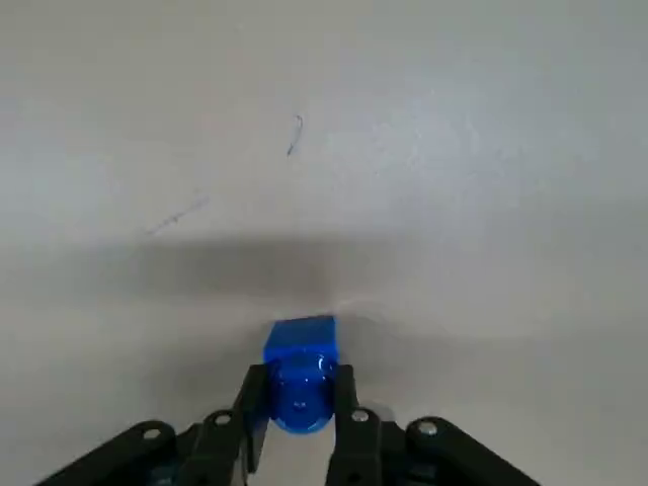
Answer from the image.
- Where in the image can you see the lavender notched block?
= not visible
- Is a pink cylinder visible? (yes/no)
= no
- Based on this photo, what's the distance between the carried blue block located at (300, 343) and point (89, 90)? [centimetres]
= 15.4
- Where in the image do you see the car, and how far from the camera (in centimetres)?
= not found
